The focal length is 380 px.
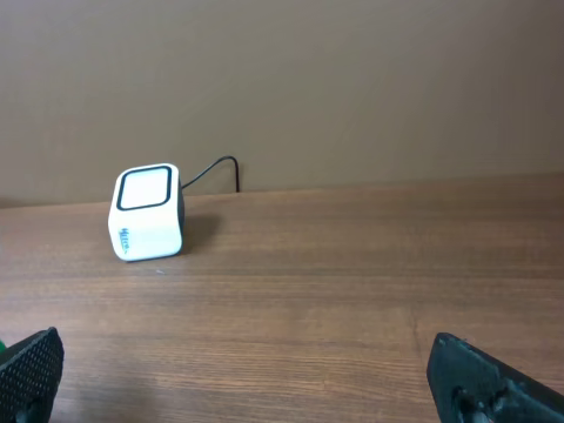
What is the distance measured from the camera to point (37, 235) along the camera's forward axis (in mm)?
573

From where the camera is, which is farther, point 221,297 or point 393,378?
point 221,297

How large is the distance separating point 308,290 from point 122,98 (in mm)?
423

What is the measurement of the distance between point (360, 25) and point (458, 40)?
129 millimetres

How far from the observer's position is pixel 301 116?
1.898ft

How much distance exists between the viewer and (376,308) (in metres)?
0.370

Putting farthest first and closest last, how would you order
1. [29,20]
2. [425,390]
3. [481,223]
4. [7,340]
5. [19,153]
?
[19,153] → [29,20] → [481,223] → [7,340] → [425,390]

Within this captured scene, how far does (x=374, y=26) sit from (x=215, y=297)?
1.322ft

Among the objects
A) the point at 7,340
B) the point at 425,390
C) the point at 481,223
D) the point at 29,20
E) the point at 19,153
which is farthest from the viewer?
the point at 19,153

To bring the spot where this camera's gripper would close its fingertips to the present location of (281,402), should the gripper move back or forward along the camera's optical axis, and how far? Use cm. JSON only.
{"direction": "forward", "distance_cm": 19.2}

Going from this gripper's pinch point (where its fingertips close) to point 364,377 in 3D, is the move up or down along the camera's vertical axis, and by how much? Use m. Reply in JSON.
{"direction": "down", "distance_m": 0.094}

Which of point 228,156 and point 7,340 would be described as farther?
point 228,156

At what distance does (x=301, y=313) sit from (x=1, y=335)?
31.4cm

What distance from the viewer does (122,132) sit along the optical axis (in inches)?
23.95

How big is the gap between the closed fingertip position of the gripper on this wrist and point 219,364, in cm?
25.0

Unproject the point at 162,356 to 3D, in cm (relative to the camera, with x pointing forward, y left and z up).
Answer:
(33.3, 10.7, -13.0)

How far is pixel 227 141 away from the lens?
0.604 m

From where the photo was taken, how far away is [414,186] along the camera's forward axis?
0.602 metres

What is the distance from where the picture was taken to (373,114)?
0.571 m

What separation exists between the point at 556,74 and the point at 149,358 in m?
0.603

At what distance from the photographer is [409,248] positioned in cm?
45.5

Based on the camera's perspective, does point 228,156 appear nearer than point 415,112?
No

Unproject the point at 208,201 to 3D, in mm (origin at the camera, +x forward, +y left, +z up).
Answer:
(622, 122, 17)

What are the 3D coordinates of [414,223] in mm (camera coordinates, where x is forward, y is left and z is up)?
(502, -167, -16)

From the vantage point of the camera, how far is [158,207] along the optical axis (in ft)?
1.539

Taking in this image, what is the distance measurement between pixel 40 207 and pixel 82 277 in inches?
12.48

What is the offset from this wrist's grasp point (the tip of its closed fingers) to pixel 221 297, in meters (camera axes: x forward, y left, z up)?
(0.307, 0.055, -0.057)
